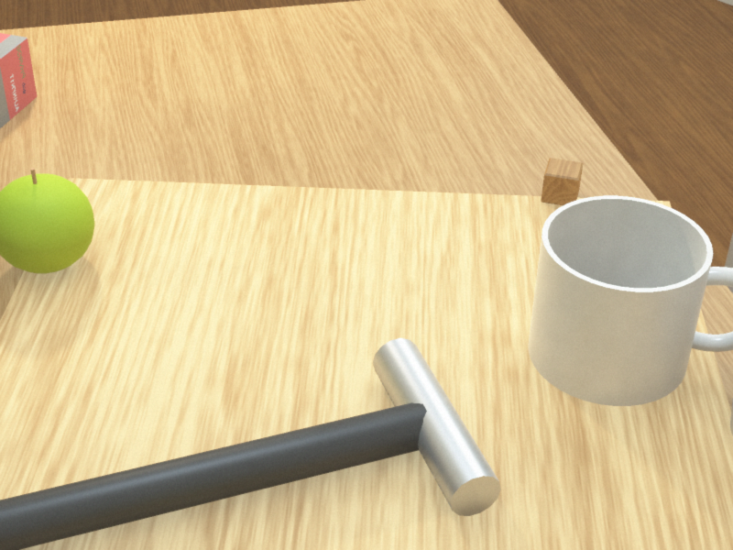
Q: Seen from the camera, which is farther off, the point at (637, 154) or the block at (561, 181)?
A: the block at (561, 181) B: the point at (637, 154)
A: B
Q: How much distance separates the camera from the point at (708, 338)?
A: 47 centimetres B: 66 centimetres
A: B
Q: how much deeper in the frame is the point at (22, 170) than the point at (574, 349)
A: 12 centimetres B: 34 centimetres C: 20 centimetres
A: C
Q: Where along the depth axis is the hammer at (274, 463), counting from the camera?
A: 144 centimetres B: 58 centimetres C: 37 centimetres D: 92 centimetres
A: B
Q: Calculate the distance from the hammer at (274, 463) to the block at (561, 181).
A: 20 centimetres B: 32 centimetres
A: B
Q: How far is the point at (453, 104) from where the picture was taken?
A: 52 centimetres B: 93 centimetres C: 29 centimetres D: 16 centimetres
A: B
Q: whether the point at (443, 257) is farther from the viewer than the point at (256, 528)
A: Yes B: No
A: A
